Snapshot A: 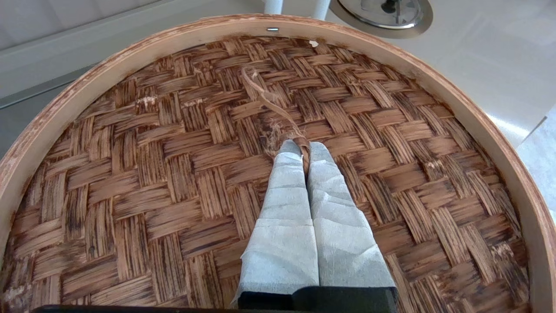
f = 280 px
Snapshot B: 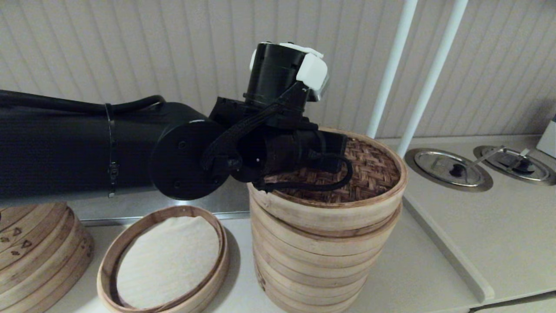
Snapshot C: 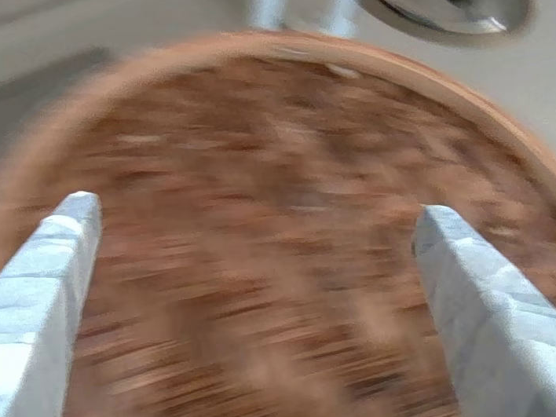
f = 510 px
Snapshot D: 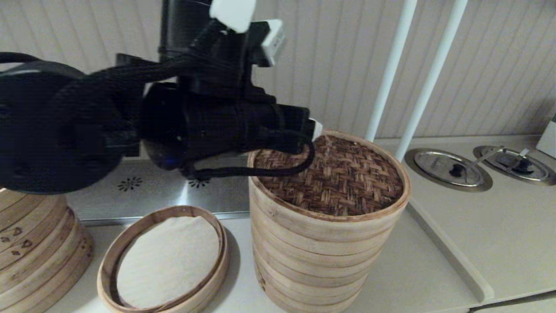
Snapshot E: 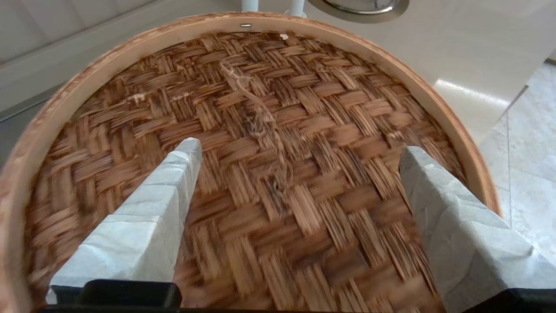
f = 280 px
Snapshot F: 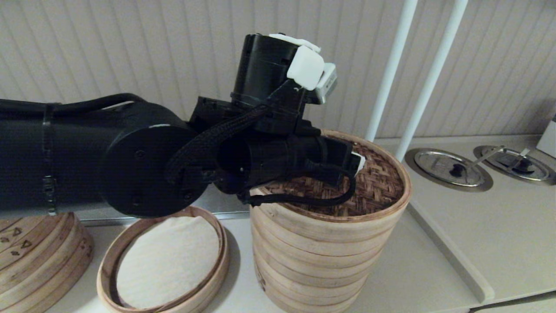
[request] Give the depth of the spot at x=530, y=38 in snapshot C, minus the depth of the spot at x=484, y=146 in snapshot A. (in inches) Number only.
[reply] 24.7
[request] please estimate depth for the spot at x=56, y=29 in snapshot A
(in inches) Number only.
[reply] 19.2
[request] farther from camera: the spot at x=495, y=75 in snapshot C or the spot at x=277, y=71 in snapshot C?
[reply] spot at x=495, y=75 in snapshot C
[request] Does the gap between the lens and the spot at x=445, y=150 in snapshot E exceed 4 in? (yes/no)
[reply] yes
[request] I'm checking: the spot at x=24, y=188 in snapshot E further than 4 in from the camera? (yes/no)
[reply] yes
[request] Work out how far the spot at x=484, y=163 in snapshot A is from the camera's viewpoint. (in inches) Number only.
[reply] 6.4
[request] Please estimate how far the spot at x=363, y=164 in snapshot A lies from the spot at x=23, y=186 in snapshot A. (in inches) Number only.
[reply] 6.7
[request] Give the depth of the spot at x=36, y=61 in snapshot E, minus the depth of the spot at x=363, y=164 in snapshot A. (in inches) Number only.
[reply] 13.8
